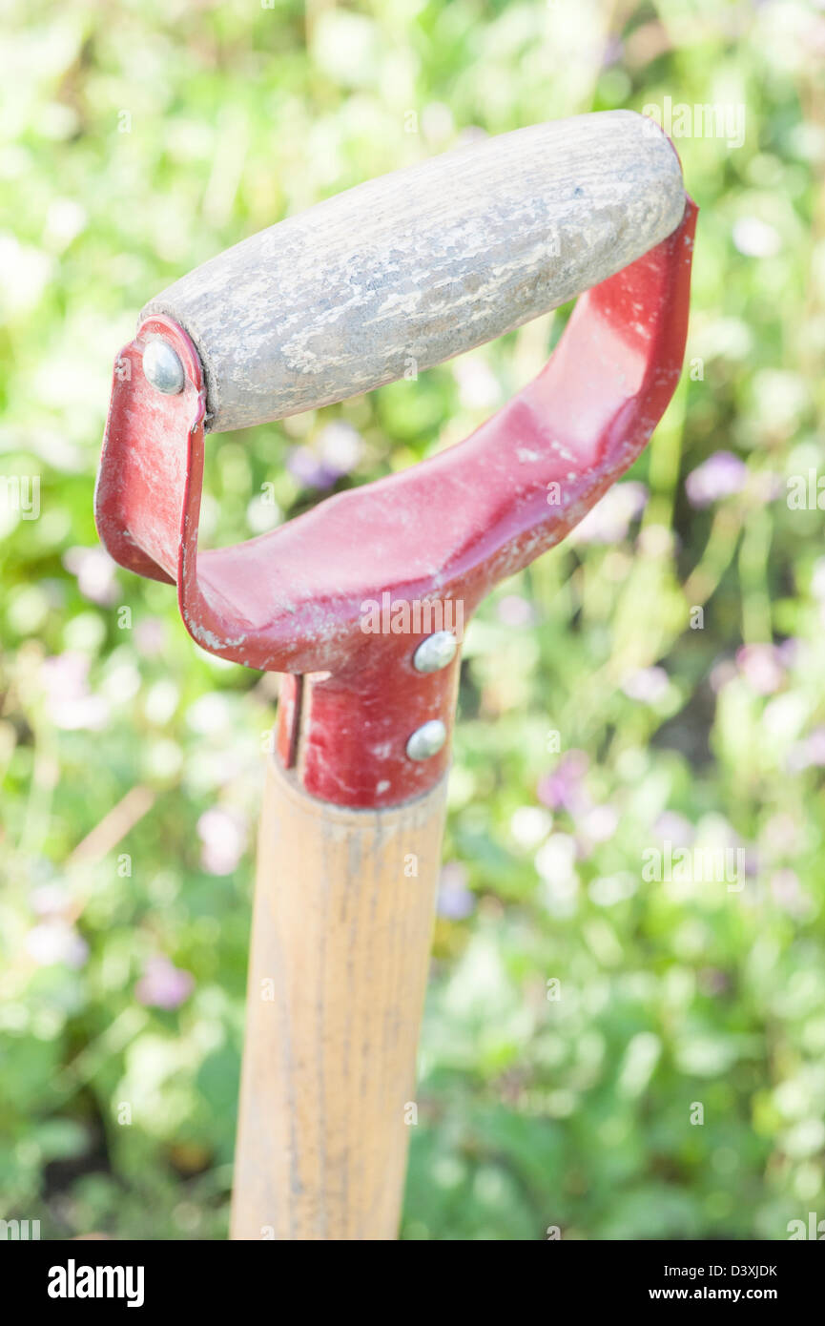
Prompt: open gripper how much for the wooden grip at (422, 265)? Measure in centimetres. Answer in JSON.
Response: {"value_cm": 3.3}

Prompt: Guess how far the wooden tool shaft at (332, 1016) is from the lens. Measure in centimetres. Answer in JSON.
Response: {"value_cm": 44.2}

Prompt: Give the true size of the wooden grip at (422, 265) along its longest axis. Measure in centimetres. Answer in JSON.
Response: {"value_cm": 9.0}

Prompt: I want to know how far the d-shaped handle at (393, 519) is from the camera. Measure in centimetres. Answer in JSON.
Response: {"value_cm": 41.3}

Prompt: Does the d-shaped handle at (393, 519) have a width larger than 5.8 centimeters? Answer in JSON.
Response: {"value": true}

